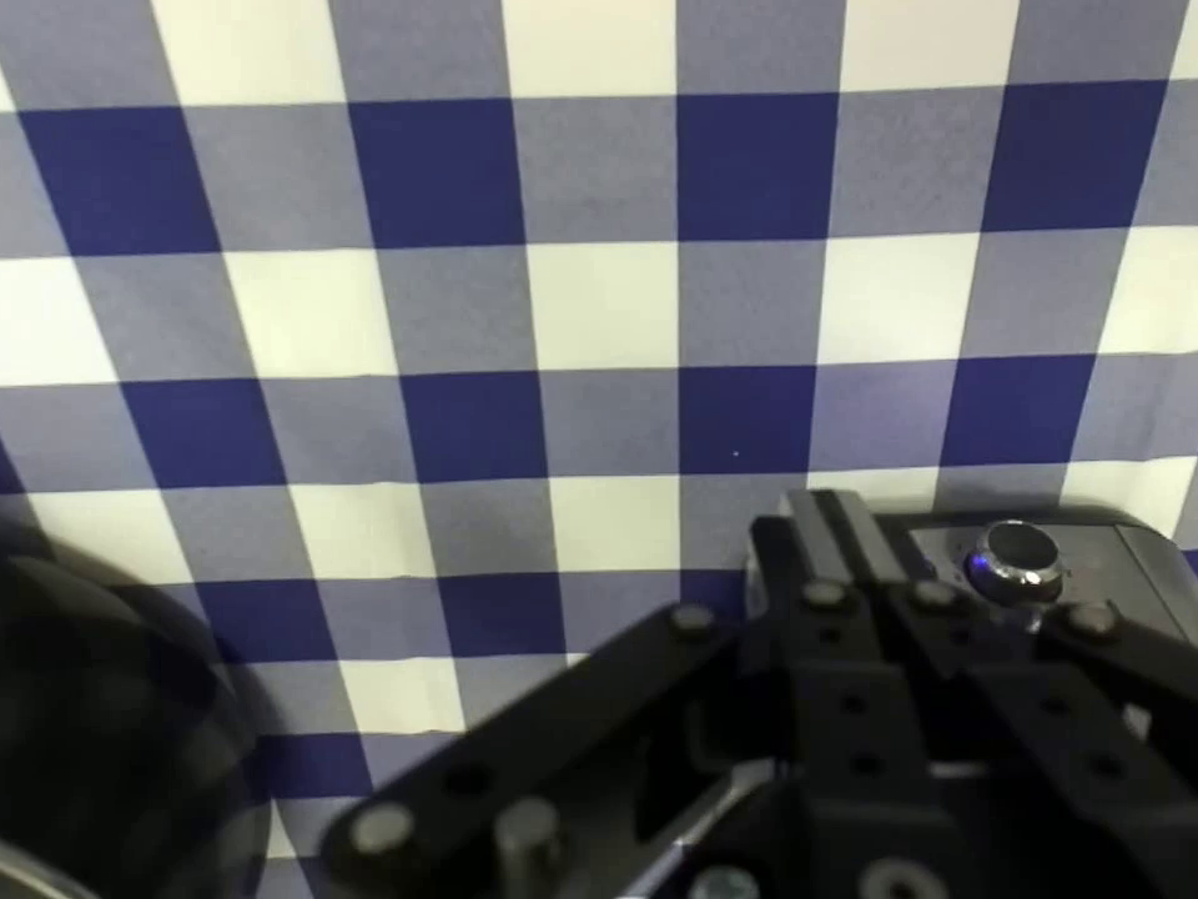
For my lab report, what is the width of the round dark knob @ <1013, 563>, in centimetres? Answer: I'd estimate 2.5 centimetres.
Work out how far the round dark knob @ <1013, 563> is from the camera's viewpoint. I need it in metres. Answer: Maybe 0.259 metres.
